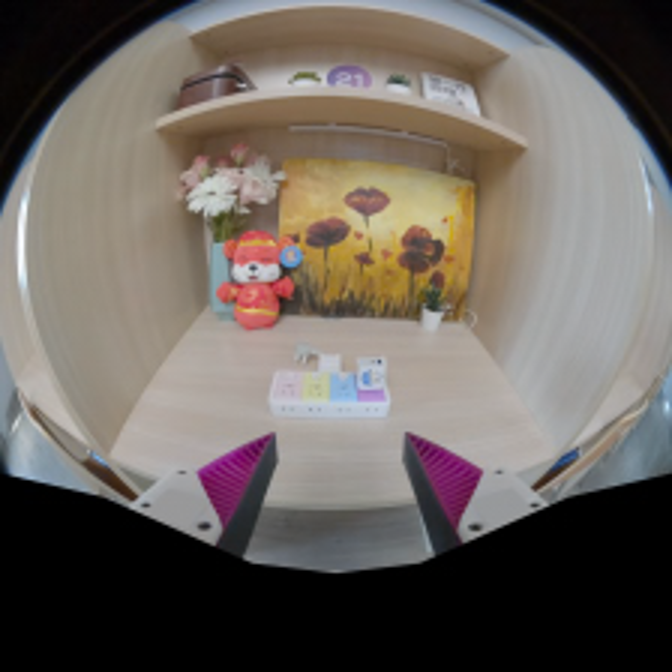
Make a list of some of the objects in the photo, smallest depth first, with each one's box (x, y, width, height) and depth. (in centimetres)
- white power adapter: [357, 357, 30, 33]; 38.2 cm
- white power adapter: [318, 354, 24, 18]; 45.8 cm
- red plush bear: [216, 231, 78, 99]; 56.5 cm
- blue flower vase: [210, 243, 24, 78]; 56.6 cm
- poppy flower painting: [279, 159, 195, 159]; 59.3 cm
- small potted plant: [420, 276, 27, 54]; 61.5 cm

